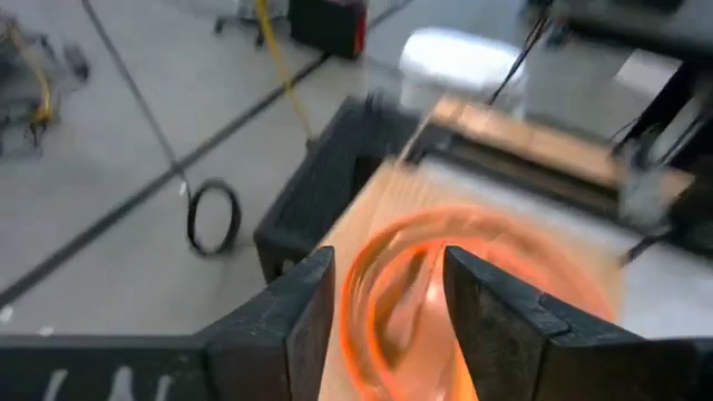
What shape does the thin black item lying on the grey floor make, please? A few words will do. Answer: A rounded loop
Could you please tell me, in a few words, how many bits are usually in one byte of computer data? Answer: Eight bits
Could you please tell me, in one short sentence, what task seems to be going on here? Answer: The gripper seems to be reaching toward a looped orange item on a tan board.
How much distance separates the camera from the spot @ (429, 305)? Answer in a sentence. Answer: The z-distance from the camera to the spot @ (429, 305) is 21 centimetres.
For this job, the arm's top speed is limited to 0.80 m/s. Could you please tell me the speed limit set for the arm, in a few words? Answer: 0.80 m/s
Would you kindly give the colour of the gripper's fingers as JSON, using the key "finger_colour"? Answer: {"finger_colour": "black"}
